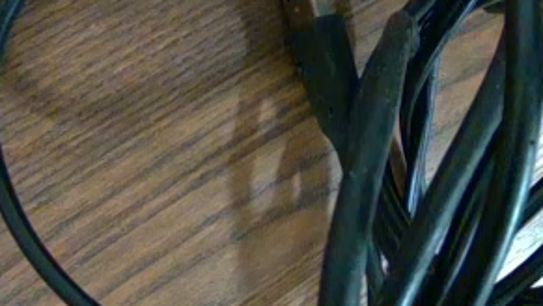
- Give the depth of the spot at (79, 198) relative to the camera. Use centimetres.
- 13.0 centimetres
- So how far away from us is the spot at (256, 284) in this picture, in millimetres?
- 145 millimetres
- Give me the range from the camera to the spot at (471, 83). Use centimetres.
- 15.9 centimetres
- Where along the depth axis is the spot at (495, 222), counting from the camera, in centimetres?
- 7.6 centimetres
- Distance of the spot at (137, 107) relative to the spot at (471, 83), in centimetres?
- 8.5 centimetres
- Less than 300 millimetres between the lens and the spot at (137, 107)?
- yep
